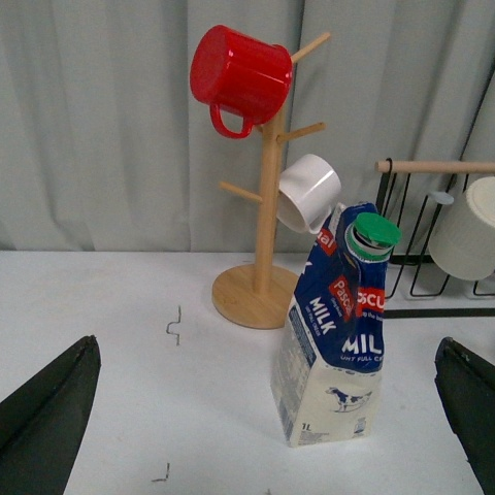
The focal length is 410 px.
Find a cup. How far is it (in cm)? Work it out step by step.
Position in the image: (239, 72)
Endpoints: (220, 132), (253, 39)
Span in pixels = √((253 - 220)² + (132 - 39)²) = 99 px
Physical span ≈ 8.3 cm
Distance from the camera = focal length · physical span / span in pixels = 410 · 8.3 / 99 = 34.4 cm
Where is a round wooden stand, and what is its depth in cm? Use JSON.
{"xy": [244, 306], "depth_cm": 50.8}
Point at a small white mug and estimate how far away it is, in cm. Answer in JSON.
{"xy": [487, 222], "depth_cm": 41.4}
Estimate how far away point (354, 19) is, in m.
0.430
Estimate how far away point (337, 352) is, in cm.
29.9
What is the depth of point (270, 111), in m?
0.384
